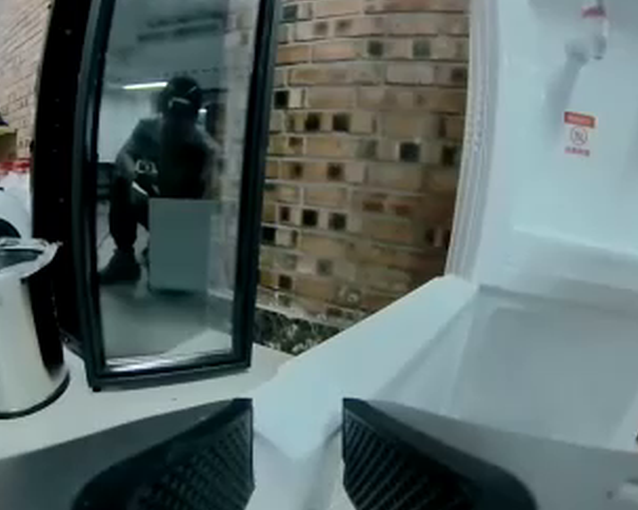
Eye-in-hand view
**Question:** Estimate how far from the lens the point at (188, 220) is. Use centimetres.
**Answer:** It's 63.0 centimetres away.

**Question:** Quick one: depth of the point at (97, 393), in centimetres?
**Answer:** I'd estimate 57.8 centimetres.

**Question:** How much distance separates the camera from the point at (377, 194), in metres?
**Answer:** About 0.731 metres.

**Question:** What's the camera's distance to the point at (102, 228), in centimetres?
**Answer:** About 53.0 centimetres.

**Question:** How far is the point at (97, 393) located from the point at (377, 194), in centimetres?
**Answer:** They're about 78.4 centimetres apart.

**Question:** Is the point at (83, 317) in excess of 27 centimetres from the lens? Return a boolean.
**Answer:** True

